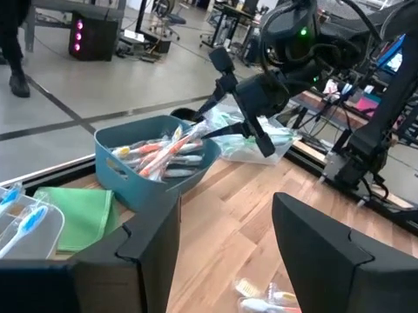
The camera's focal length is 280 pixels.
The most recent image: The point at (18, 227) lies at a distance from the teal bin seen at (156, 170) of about 9.1 inches.
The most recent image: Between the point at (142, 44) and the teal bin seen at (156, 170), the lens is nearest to the teal bin seen at (156, 170).
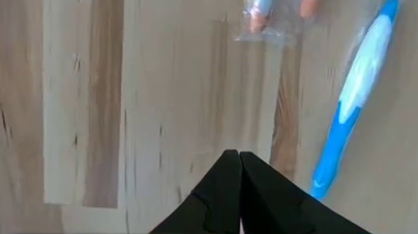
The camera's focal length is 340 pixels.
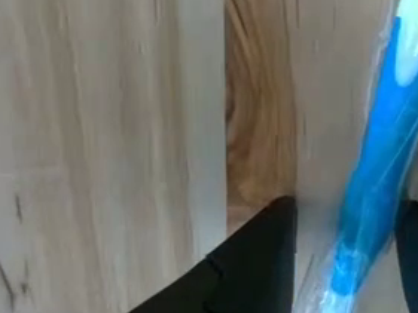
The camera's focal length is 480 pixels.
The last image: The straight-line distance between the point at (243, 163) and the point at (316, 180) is 0.6 inches.
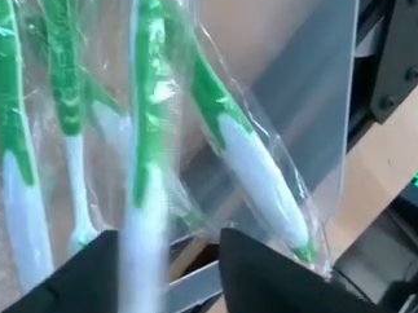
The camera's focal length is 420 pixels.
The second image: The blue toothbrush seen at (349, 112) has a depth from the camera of 7.3 inches.
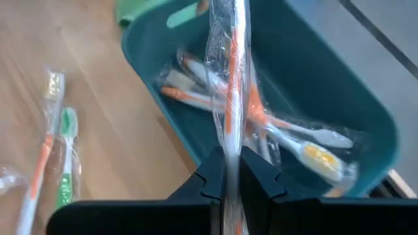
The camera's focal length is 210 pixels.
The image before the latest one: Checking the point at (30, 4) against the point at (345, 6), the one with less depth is the point at (30, 4).
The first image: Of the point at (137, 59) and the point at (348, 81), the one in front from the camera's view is the point at (348, 81).
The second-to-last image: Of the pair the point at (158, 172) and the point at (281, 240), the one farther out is the point at (281, 240).
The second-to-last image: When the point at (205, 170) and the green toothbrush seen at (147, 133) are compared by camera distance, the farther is the point at (205, 170).
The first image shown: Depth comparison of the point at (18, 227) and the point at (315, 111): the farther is the point at (315, 111).
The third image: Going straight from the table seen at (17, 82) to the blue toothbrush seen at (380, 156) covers 2.8 inches.
